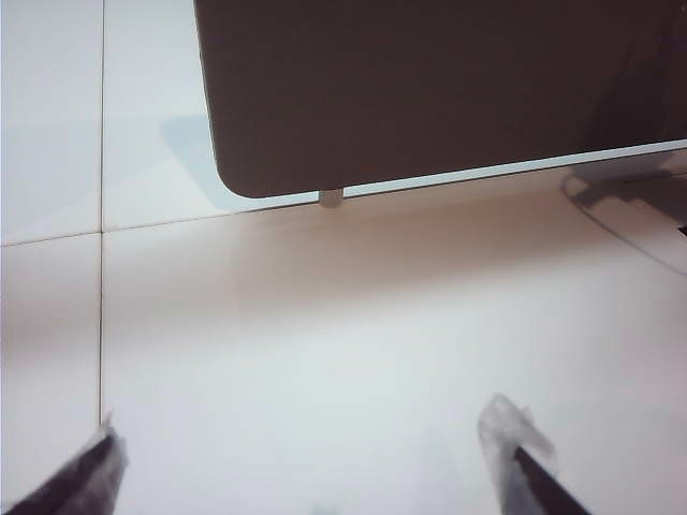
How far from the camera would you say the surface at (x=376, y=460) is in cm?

28.8

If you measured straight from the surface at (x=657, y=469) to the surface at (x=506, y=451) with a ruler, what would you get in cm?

9.3

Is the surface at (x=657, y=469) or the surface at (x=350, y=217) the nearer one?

surface at (x=657, y=469)

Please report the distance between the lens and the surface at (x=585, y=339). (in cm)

36.6

